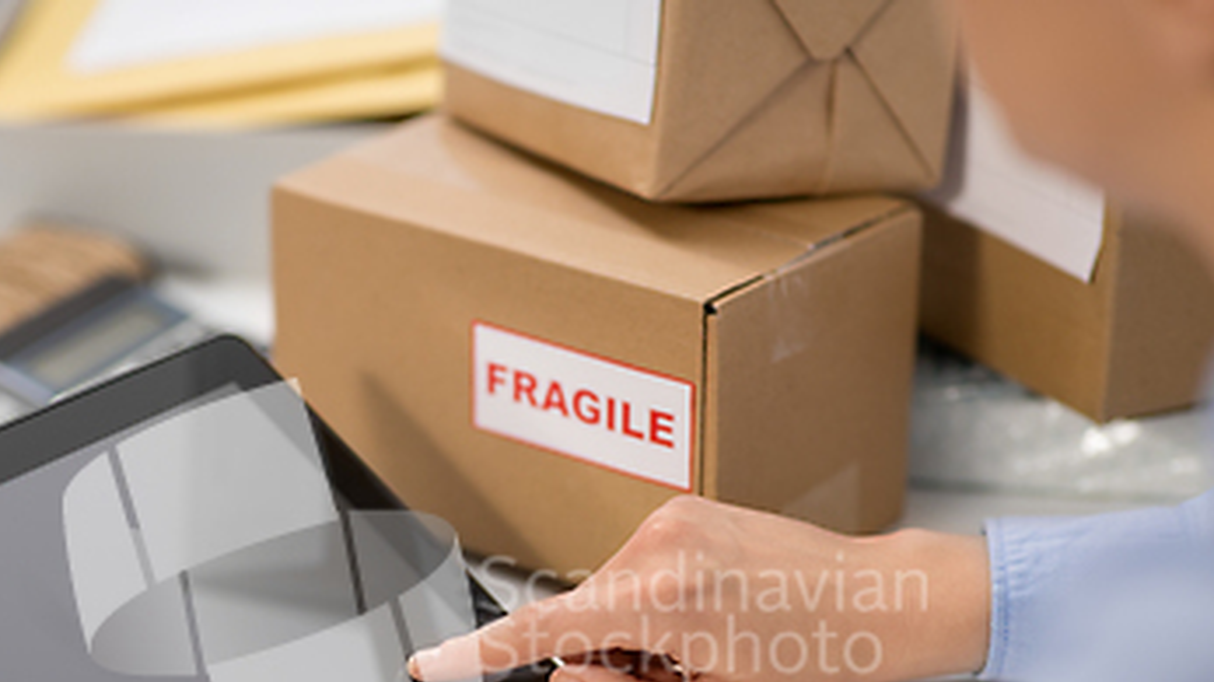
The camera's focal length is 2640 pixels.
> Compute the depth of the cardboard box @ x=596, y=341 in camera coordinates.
36.3 inches
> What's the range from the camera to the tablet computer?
33.7 inches
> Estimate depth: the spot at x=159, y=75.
48.8 inches
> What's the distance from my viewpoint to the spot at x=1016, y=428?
40.2 inches
